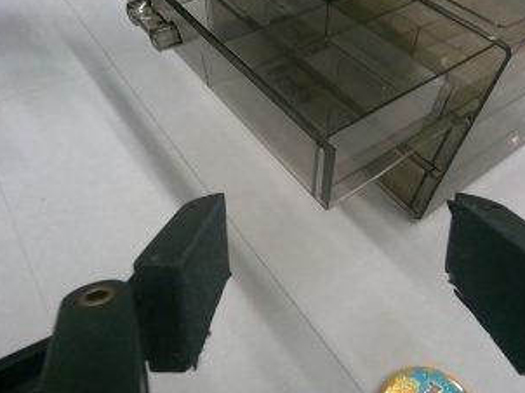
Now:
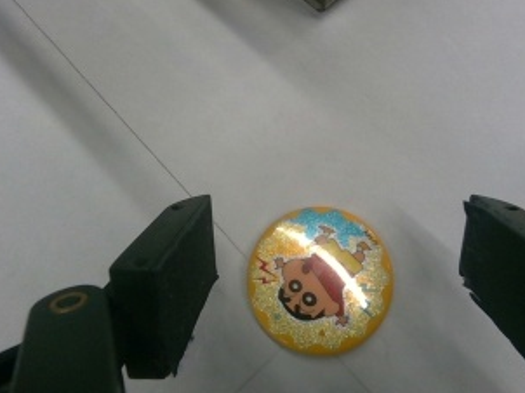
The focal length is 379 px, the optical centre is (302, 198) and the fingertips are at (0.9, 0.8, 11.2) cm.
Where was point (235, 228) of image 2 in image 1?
[360, 376]
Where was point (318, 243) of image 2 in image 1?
out of view
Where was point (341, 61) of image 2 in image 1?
[432, 256]
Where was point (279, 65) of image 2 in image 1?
[388, 252]
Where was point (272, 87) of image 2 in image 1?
[384, 268]
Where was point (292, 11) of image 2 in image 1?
[396, 216]
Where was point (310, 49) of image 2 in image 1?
[409, 244]
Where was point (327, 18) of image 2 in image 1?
[420, 223]
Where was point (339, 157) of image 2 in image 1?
[436, 328]
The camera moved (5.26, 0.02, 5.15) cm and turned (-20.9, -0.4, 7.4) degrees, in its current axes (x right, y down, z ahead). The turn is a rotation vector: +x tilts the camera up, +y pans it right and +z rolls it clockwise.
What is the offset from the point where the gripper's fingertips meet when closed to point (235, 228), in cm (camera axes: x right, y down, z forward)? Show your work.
Match in image 1: (360, 376)
Lens distortion: small
Corrected for the turn = (360, 376) rotated by (20.9, 0.4, -7.4) degrees = (369, 219)
Disparity in x = 369 − 235 = 134 px
Pixels from centre = 369 − 302 = 67 px
Depth = (focal length × move right − pixels from centre × move ahead) ÷ disparity = (379 × 5.26 − 67 × 5.15) ÷ 134 = (1993.54 − 345.05) ÷ 134 = 1648.49 ÷ 134 = 12.3 cm
Right of the camera = (x − centre x) × depth ÷ focal length = (235 − 302) × 12.3 ÷ 379 = -2.2 cm
Down from the camera = (y − centre y) × depth ÷ focal length = (228 − 198) × 12.3 ÷ 379 = 1.0 cm
From the fingertips = (right, down, depth) − fingertips = (-2.2, 1.0, 12.3) − (0.9, 0.8, 11.2) = (-3.1, 0.2, 1.1) cm
Between the fingers? maybe
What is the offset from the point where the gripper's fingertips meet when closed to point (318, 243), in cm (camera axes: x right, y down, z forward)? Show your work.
Match in image 1: out of view, so can't triangulate
Estimated depth ≈ 11.4 cm
Right of the camera = (x − centre x) × depth ÷ focal length = (318 − 302) × 11.4 ÷ 379 = 0.5 cm
Down from the camera = (y − centre y) × depth ÷ focal length = (243 − 198) × 11.4 ÷ 379 = 1.4 cm
From the fingertips = (right, down, depth) − fingertips = (0.5, 1.4, 11.4) − (0.9, 0.8, 11.2) = (-0.4, 0.6, 0.2) cm
Between the fingers? yes
